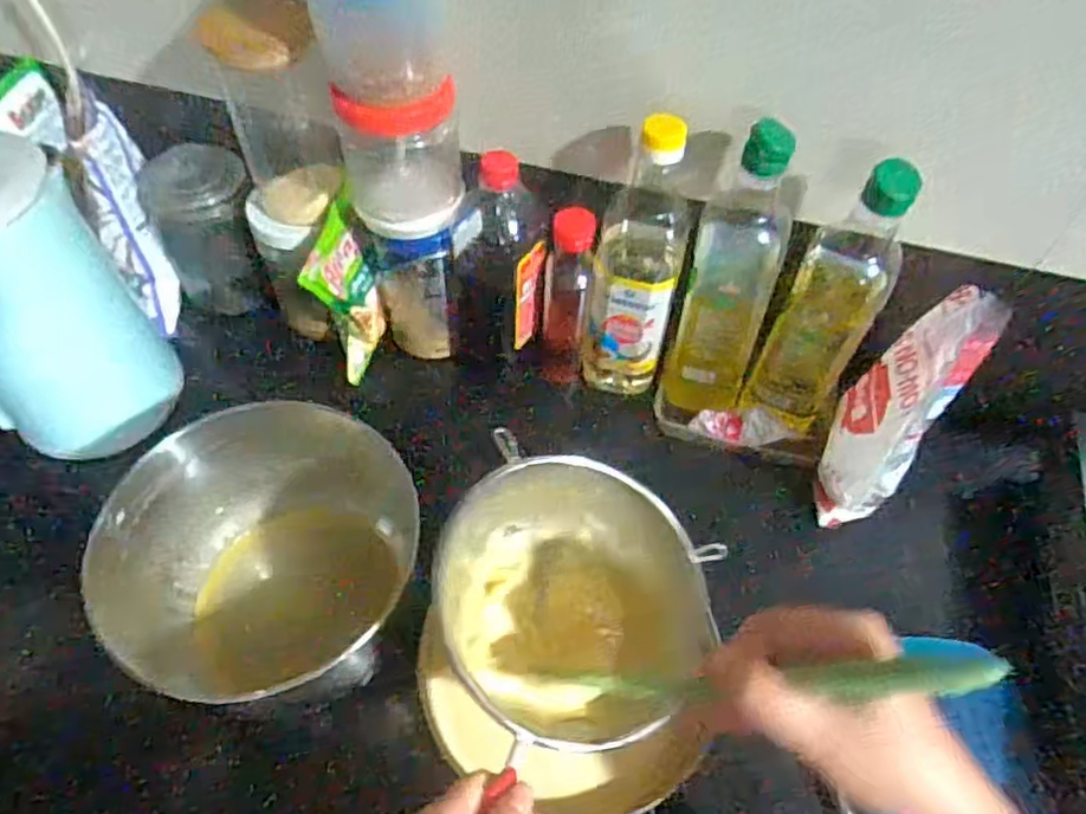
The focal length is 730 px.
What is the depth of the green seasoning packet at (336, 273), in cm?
70.3
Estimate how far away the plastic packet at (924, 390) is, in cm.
60.9
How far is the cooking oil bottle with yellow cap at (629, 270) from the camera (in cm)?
65.1
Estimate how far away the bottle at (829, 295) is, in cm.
59.6
